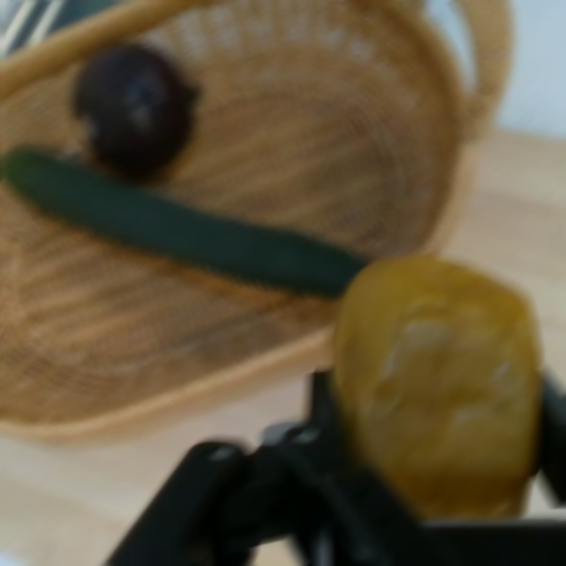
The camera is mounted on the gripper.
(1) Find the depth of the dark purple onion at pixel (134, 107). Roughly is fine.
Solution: 0.43m.
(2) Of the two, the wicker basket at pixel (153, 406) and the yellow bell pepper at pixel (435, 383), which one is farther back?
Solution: The wicker basket.
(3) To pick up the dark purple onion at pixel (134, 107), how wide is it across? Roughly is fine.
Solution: 0.08m.
